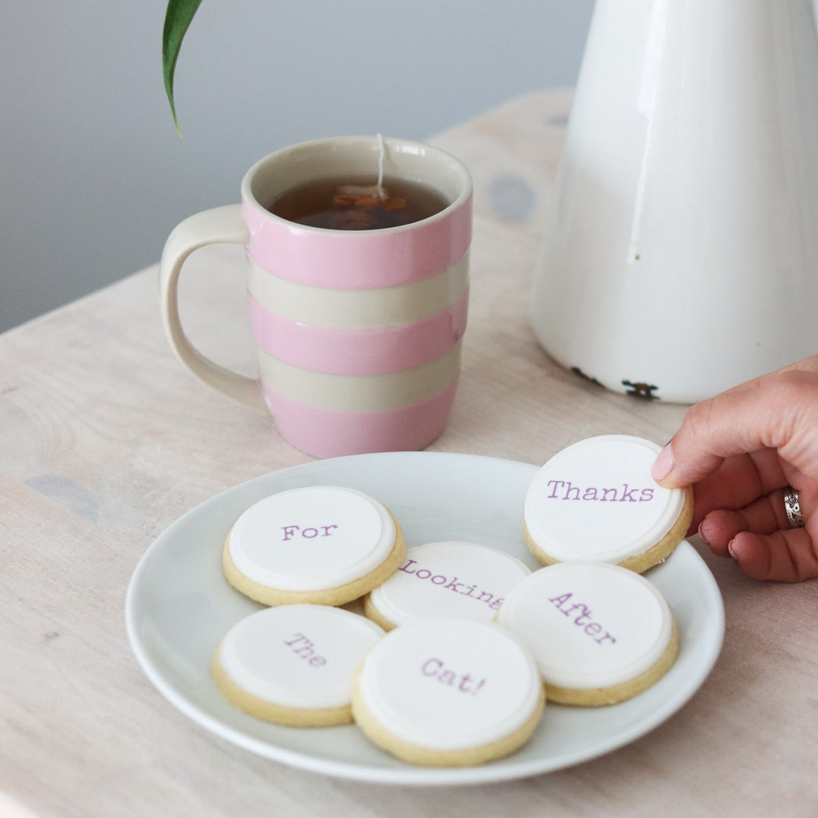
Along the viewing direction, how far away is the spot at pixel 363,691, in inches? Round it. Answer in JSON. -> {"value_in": 18}
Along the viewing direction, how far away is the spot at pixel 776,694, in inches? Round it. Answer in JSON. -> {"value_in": 20}
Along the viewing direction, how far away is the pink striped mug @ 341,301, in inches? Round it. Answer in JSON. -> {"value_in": 23}
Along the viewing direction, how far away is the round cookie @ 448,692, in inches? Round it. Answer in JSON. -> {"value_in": 18}
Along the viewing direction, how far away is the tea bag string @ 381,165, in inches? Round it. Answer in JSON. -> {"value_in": 25}
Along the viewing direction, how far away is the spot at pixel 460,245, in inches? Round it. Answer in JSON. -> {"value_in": 23}
